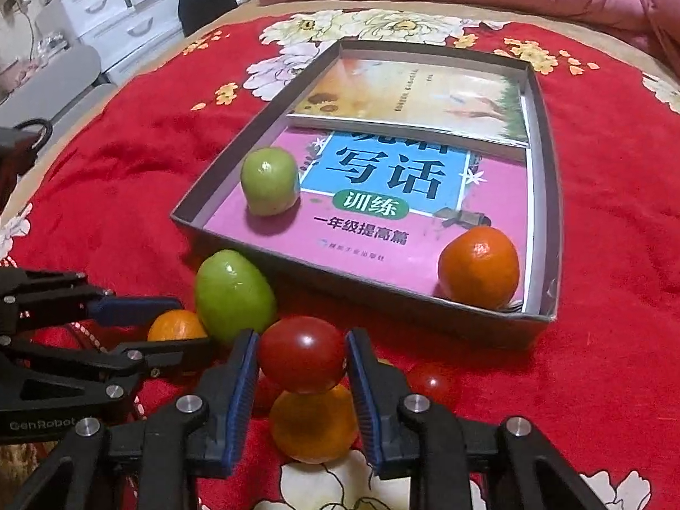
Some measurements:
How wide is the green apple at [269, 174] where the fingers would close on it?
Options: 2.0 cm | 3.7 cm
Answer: 3.7 cm
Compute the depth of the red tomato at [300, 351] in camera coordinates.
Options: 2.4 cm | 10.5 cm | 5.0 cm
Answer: 10.5 cm
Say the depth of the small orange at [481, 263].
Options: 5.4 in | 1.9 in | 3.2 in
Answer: 5.4 in
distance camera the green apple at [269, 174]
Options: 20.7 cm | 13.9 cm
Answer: 20.7 cm
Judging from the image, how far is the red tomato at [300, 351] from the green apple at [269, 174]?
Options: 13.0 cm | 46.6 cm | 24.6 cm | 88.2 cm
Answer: 13.0 cm
